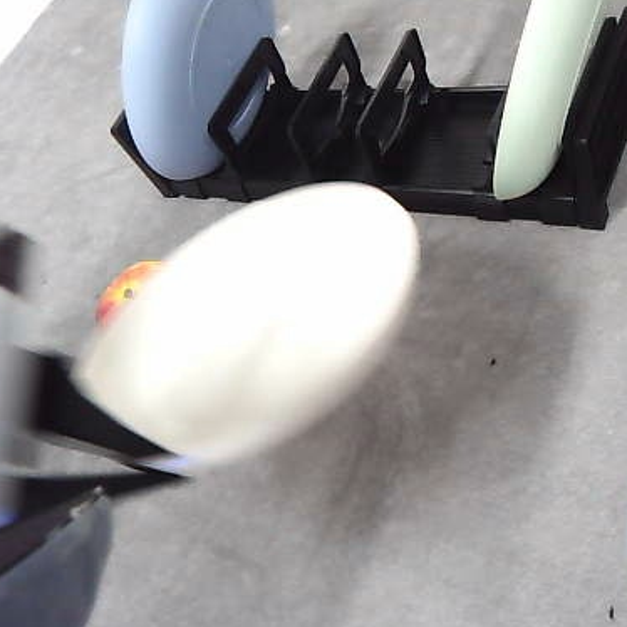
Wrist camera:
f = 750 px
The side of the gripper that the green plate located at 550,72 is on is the right.
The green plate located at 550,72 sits 376 millimetres from the camera.
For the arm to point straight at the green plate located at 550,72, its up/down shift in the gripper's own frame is 71 millimetres up.
